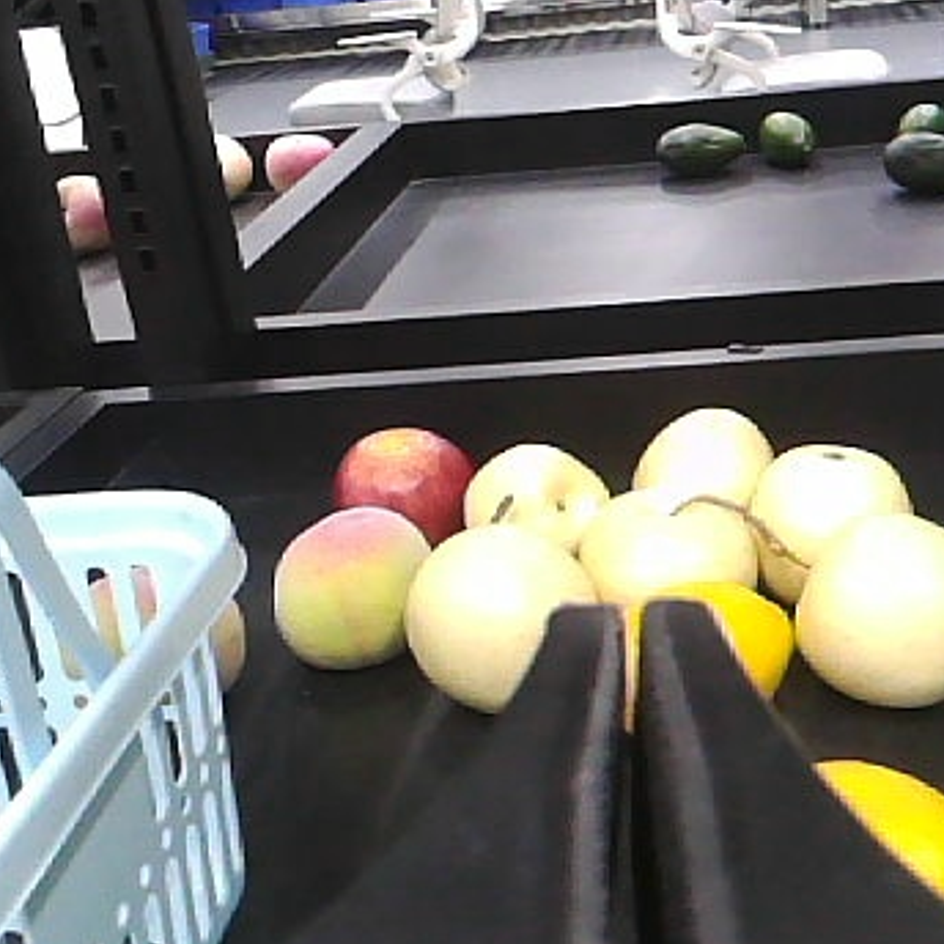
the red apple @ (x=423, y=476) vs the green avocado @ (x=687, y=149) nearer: the red apple
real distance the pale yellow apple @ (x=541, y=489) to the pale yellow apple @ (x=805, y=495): 13.2 centimetres
